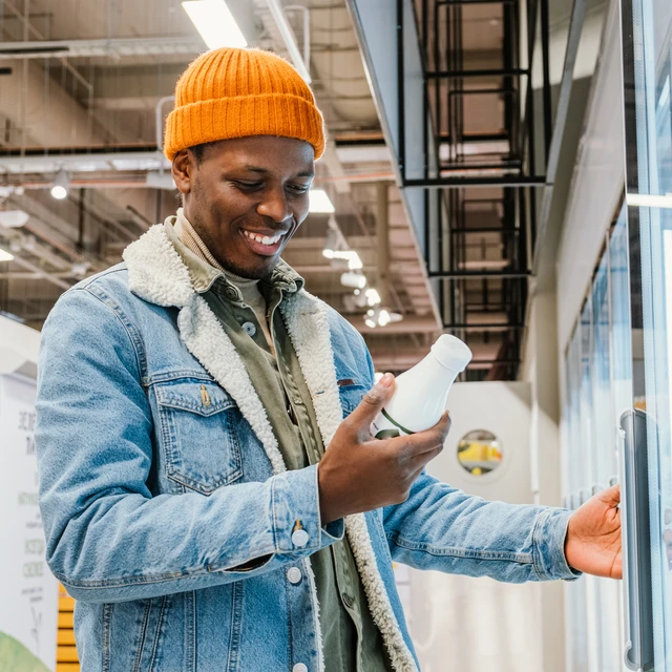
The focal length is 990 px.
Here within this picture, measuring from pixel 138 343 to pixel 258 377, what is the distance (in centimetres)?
19

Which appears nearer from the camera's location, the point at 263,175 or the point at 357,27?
the point at 263,175

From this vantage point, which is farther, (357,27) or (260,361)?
(357,27)

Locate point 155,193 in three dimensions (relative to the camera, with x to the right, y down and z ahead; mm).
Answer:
(-2113, -1669, 11664)

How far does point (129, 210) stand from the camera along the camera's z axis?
11.6 metres

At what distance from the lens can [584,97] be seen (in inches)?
185

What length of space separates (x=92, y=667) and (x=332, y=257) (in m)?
9.64

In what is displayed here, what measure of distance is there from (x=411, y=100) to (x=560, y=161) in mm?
1295

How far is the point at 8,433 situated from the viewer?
16.5 ft

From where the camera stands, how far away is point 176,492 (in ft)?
4.14

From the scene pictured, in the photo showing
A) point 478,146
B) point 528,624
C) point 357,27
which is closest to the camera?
point 357,27

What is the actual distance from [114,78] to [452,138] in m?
3.00

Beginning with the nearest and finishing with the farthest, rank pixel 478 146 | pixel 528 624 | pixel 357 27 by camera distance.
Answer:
pixel 357 27 → pixel 528 624 → pixel 478 146

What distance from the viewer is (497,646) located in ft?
23.6

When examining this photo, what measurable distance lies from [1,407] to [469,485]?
4279 millimetres

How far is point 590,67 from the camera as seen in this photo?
4480 mm

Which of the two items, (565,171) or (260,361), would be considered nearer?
(260,361)

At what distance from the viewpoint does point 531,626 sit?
23.5 feet

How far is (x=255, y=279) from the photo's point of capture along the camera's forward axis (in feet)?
4.95

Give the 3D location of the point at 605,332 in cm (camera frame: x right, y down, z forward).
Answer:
(103, -1, 379)

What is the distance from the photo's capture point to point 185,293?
137cm

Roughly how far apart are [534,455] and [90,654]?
692 centimetres

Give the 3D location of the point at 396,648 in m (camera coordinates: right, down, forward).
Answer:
(0.09, 0.44, 1.41)
